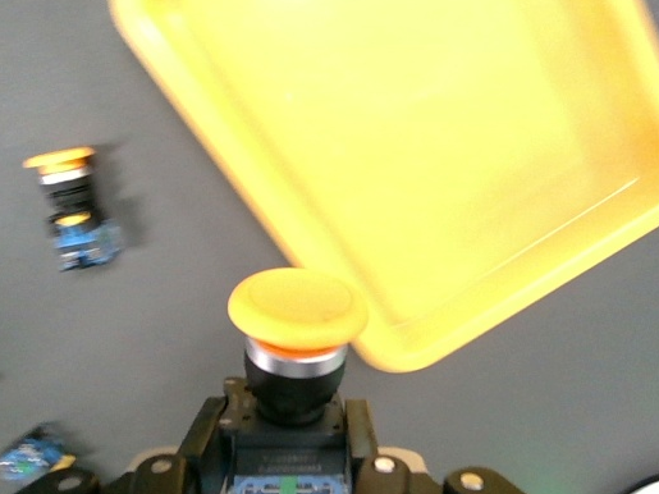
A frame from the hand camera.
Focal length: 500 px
* **yellow button in view:** Y
* **point 170,247 distance from viewpoint:** 0.359 m
* **distance from point 380,399 to point 302,440:** 0.282 m
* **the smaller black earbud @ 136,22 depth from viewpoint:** Not in frame
